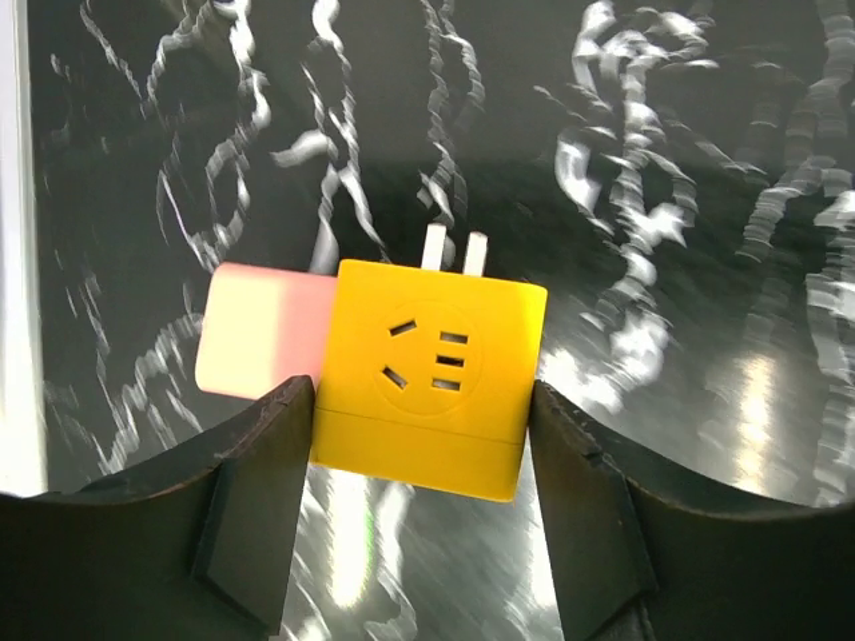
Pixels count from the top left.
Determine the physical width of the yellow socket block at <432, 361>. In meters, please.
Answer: 0.057 meters
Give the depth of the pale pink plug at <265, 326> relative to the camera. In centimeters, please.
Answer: 15.7 centimeters
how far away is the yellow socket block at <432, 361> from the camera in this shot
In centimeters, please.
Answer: 14.1 centimeters
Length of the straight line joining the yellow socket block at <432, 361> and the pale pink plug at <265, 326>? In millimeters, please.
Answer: 54 millimeters
